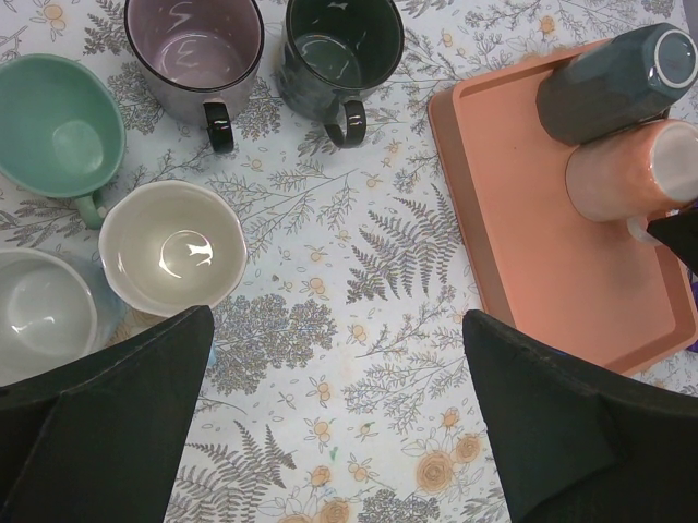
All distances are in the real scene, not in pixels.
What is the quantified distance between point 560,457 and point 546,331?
0.398 meters

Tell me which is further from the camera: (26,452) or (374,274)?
(374,274)

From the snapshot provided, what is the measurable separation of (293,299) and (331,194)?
0.333 feet

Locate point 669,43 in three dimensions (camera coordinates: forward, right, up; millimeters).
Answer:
(339, 263, 178)

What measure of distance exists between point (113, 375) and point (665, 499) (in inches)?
3.83

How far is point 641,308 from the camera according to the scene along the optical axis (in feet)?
1.565

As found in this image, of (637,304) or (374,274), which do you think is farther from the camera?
(637,304)

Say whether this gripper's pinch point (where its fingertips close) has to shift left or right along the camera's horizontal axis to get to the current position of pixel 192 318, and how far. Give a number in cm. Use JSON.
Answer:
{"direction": "left", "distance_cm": 4.5}

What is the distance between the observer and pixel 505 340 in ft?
0.367

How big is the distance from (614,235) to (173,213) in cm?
45.1

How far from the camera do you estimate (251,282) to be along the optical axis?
1.225ft

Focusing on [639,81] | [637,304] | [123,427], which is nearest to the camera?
[123,427]

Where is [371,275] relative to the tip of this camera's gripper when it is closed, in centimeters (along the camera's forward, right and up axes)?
(25.5, 3.0, 0.9)

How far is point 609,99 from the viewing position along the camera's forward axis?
37.5cm

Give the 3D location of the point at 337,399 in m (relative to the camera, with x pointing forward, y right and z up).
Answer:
(0.393, -0.003, -0.123)

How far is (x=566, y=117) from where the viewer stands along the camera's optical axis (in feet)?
1.369

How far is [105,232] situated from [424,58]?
33.9 cm

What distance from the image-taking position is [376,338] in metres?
0.405

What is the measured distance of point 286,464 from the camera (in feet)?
1.245

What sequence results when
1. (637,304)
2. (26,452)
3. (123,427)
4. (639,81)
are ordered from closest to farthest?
(26,452), (123,427), (639,81), (637,304)

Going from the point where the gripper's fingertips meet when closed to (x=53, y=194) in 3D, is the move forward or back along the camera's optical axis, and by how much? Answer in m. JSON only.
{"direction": "forward", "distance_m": 0.131}

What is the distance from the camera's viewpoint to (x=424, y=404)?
41.8 centimetres

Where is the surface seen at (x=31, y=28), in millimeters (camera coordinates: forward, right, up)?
(329, -240, 184)

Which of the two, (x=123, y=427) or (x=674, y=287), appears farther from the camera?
(x=674, y=287)

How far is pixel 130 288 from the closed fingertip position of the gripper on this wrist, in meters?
0.158

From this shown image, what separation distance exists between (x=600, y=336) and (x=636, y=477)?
46.7cm

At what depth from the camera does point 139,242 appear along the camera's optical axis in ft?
0.882
